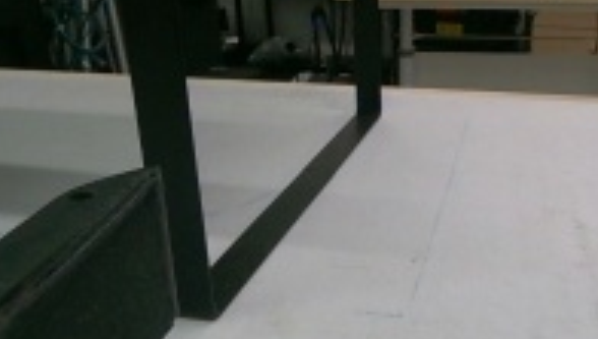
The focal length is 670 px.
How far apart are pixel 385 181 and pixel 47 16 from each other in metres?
2.180

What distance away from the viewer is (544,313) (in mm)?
194

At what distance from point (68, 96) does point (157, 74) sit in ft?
1.016

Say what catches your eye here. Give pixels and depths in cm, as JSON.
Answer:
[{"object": "rack leg", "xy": [160, 93], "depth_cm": 18.6}]

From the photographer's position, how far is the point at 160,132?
18.9cm

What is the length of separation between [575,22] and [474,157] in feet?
6.914

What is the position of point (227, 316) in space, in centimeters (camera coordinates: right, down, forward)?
(-2.0, 4.4, 21.0)

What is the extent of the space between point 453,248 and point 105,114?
26.4 cm

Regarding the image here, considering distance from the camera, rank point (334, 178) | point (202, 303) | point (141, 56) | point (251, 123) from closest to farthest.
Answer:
point (141, 56)
point (202, 303)
point (334, 178)
point (251, 123)

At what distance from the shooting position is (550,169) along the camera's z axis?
0.979 ft

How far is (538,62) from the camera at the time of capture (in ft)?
5.116

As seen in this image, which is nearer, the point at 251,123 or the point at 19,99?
the point at 251,123

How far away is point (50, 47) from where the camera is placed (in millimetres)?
2286

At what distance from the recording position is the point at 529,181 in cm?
28.7

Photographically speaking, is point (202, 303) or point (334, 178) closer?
point (202, 303)

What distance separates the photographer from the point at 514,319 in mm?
192

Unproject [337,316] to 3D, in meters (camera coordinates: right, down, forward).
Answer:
(0.012, 0.044, 0.204)

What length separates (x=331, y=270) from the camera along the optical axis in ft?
0.754
